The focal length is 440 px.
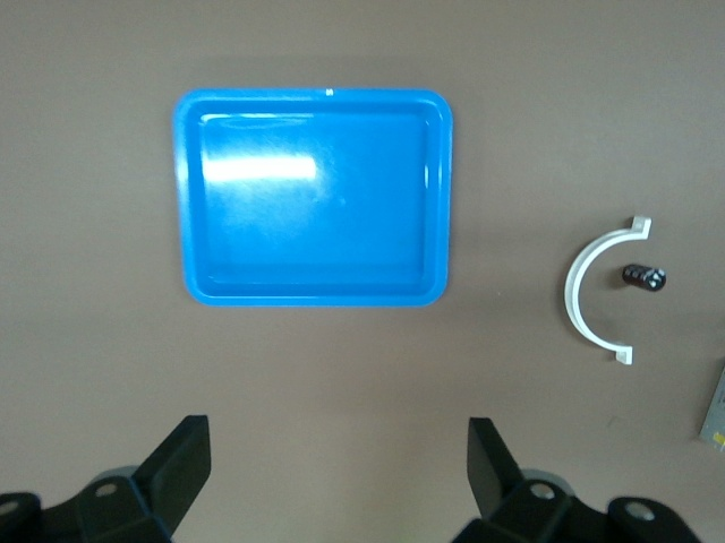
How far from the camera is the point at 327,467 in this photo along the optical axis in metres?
0.64

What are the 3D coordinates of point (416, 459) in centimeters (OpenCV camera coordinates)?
(7.3, 26.9, 63.9)

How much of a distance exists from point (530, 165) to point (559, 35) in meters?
0.16

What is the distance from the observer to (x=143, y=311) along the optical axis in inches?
23.28

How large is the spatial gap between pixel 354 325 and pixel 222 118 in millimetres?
315

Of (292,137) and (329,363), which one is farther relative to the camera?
(329,363)

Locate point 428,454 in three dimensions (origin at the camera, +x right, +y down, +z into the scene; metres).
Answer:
(0.091, 0.260, 0.638)

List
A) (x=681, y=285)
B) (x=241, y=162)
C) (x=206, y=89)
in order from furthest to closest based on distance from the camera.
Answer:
1. (x=681, y=285)
2. (x=241, y=162)
3. (x=206, y=89)

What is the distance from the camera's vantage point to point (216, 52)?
533mm

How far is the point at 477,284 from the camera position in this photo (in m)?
0.59

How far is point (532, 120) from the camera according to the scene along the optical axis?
553 mm

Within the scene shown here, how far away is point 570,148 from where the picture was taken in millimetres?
561

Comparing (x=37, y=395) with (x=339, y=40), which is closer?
(x=339, y=40)

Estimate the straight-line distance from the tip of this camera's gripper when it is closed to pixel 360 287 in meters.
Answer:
0.42

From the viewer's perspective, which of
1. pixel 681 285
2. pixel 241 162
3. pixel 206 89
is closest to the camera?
pixel 206 89

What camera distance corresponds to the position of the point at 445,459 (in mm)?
640

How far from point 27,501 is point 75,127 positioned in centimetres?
58.0

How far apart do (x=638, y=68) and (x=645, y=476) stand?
1.890ft

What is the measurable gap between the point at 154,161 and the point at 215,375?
296mm

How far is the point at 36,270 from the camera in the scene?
0.58 metres

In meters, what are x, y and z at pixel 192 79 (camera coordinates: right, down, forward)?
(-0.215, -0.243, 0.538)

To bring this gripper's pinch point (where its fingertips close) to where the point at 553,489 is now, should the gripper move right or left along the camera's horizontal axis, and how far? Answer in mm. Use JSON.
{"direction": "right", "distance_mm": 55}

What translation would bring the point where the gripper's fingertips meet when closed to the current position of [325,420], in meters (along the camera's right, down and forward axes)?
(-0.047, 0.143, 0.461)

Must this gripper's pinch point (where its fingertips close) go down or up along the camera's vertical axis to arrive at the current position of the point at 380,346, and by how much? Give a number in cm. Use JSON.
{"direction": "down", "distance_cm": 3.5}

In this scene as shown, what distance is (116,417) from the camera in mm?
620

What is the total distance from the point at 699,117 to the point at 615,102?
0.11 metres

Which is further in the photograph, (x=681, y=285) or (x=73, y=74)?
(x=681, y=285)
